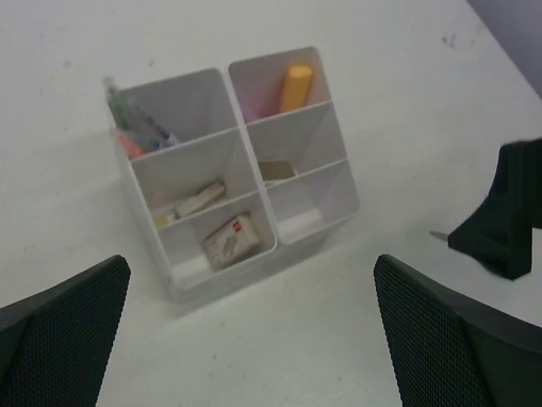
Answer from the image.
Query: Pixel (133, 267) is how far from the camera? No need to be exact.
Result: Roughly 39 cm.
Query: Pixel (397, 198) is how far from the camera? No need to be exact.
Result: Roughly 50 cm.
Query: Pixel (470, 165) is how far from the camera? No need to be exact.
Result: Roughly 55 cm.
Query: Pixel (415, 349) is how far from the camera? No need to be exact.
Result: Roughly 11 cm.
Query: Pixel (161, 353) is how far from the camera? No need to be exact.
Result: Roughly 36 cm.
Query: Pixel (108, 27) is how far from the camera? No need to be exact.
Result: Roughly 49 cm.
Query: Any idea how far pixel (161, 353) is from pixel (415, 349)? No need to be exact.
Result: Roughly 30 cm.
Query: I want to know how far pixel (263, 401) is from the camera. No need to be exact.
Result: Roughly 37 cm.
